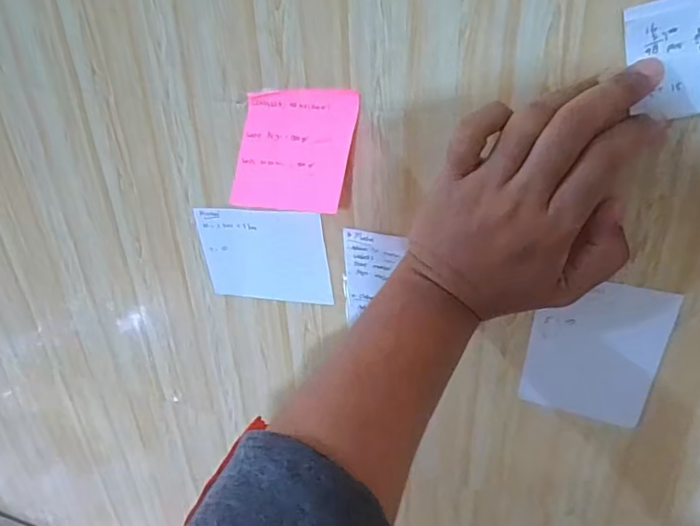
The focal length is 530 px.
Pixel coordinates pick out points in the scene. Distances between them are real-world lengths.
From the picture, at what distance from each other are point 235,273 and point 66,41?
0.658 ft

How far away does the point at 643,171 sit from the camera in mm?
277

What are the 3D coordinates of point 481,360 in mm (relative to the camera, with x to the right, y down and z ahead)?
(91, 68, 369)

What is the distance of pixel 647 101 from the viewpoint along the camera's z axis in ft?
0.850

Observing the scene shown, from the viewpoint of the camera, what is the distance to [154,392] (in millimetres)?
536

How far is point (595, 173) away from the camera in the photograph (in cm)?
24.7

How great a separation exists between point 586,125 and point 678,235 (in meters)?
0.097

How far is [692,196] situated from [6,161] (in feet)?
1.658

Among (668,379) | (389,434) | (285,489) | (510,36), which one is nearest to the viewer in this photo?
(285,489)

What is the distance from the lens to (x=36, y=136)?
1.405ft

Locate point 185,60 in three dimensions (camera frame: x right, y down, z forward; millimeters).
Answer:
(-107, -131, 347)

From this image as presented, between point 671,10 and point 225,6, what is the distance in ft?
0.770

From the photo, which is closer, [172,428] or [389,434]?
[389,434]

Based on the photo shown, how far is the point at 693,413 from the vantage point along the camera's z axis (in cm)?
33.1

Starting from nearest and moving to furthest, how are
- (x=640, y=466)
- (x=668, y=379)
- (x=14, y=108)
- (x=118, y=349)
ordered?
(x=668, y=379), (x=640, y=466), (x=14, y=108), (x=118, y=349)

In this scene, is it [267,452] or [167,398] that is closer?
[267,452]

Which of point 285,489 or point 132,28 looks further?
point 132,28

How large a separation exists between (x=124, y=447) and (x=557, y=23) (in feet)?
1.947

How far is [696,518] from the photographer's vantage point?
36.7 cm

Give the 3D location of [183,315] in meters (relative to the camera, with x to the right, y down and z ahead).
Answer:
(-0.144, 0.045, 0.462)

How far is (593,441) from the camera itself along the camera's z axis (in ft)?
1.208

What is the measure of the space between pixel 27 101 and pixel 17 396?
1.326 feet

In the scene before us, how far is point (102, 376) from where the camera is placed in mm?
556
